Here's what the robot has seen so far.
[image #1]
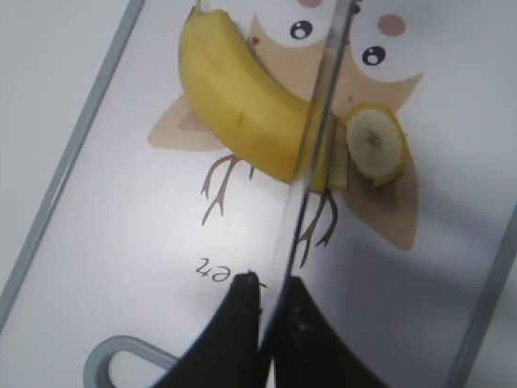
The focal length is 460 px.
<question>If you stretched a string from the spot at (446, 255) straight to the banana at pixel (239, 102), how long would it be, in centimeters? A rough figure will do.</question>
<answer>I'd say 11 cm.</answer>
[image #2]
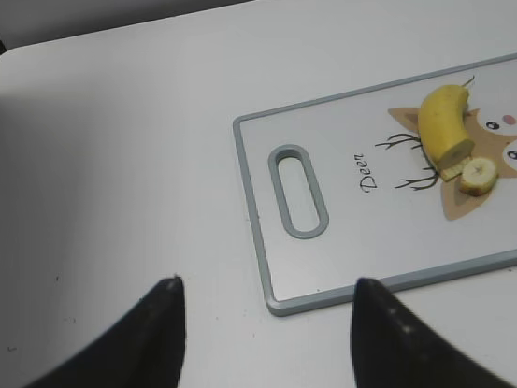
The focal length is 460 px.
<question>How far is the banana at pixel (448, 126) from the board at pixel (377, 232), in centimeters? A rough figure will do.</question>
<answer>I get 11 cm.</answer>
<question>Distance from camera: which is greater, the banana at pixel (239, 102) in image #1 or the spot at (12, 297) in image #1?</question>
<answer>The spot at (12, 297) in image #1 is more distant.</answer>
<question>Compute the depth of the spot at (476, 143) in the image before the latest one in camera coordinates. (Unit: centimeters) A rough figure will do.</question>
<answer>That's 20 cm.</answer>
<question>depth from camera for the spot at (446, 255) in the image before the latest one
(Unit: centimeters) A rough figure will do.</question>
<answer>Its depth is about 20 cm.</answer>
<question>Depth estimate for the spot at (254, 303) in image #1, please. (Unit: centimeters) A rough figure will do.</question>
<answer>10 cm.</answer>
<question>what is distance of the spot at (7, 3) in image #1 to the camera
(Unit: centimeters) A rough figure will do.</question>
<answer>About 23 cm from the camera.</answer>
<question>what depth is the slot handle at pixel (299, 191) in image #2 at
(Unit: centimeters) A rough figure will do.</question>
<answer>Looks like 41 cm.</answer>
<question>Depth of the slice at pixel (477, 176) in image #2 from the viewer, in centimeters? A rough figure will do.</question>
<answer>The slice at pixel (477, 176) in image #2 sits about 38 cm away.</answer>
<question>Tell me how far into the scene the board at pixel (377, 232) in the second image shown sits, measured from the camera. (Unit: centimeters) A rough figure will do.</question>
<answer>37 cm or so.</answer>
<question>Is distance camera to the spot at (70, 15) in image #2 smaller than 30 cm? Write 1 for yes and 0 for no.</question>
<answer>0</answer>
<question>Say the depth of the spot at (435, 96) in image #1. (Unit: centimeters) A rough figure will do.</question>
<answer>20 cm or so.</answer>
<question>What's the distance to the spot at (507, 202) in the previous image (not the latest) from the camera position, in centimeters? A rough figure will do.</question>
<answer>20 cm.</answer>
